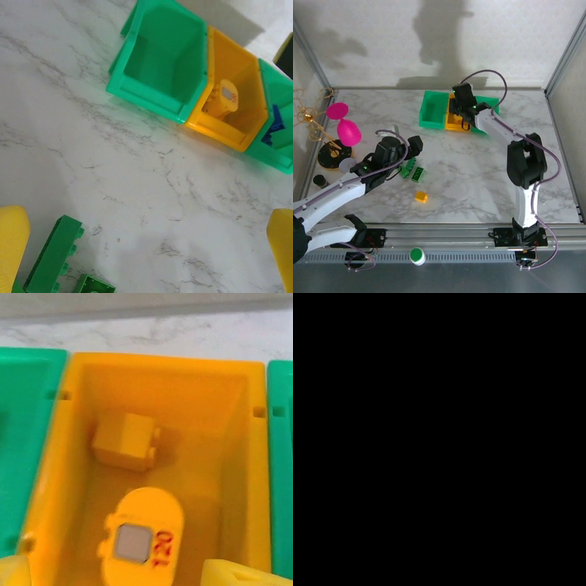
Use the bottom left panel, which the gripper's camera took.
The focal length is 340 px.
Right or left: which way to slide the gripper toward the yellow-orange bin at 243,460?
Relative to my fingers, the yellow-orange bin at 243,460 is on my right.
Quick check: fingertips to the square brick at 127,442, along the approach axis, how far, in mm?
The fingertips would draw even with the square brick at 127,442 after a forward move of 146 mm.
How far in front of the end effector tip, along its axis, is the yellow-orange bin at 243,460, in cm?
For the fingertips to be even with the yellow-orange bin at 243,460, the arm must advance 10.2 cm.
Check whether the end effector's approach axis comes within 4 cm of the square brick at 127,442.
yes
